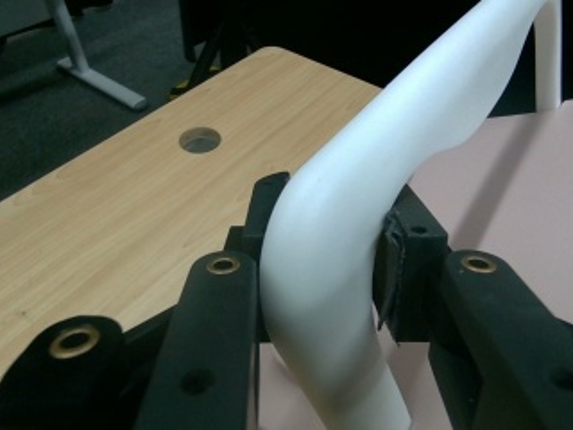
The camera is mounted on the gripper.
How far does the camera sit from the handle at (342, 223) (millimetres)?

About 86 millimetres.

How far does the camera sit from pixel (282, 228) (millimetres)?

About 86 millimetres.

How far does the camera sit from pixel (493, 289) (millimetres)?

About 68 millimetres.

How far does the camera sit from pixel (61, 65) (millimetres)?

About 1670 millimetres.

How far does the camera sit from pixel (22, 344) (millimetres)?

About 306 millimetres.

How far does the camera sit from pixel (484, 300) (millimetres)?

About 65 millimetres.

